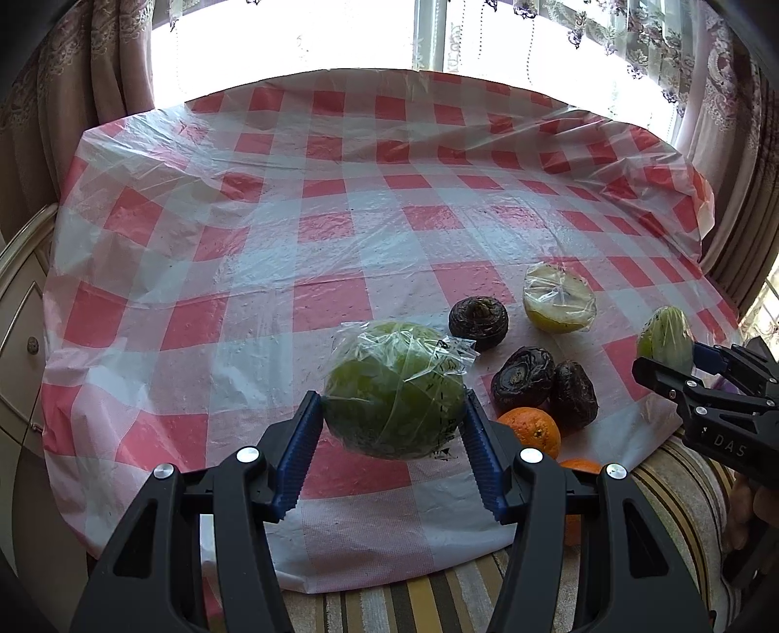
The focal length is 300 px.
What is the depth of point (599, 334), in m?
0.204
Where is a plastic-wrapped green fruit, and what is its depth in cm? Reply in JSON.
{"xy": [393, 385], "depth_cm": 9.8}
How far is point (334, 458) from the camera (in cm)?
14.3
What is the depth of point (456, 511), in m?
0.125
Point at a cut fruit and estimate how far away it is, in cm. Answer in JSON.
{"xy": [558, 300], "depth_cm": 18.6}
